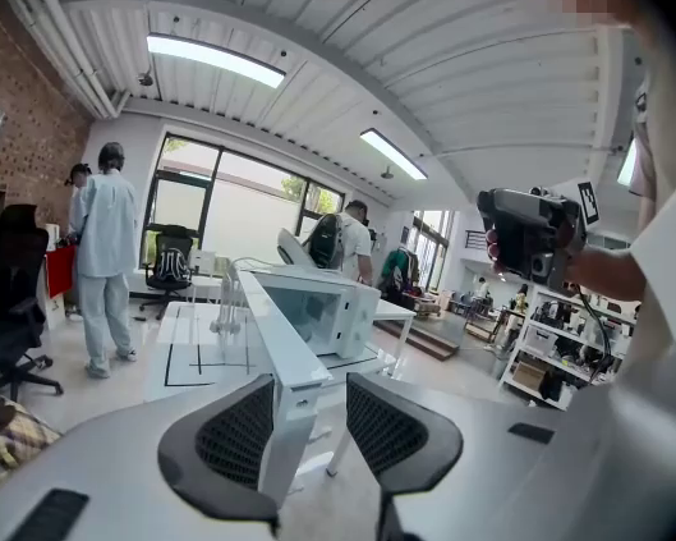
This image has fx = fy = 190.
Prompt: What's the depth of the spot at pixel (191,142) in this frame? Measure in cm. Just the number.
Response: 229.9

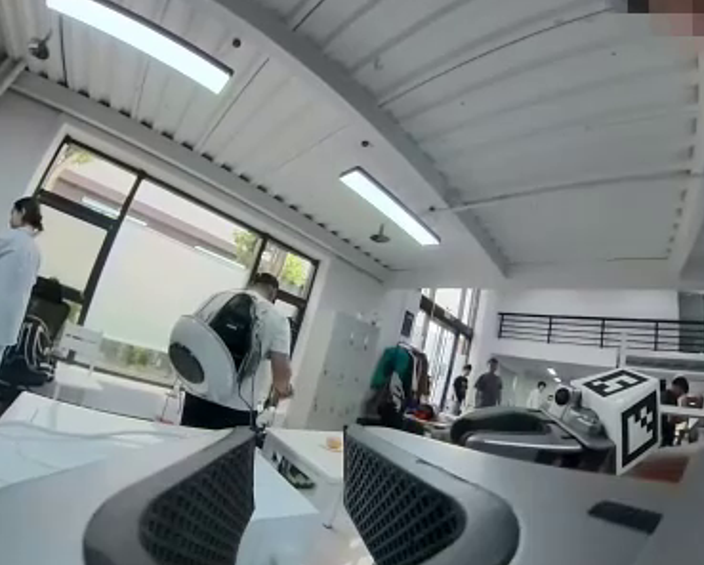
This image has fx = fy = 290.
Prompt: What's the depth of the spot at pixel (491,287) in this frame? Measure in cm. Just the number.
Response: 373.5

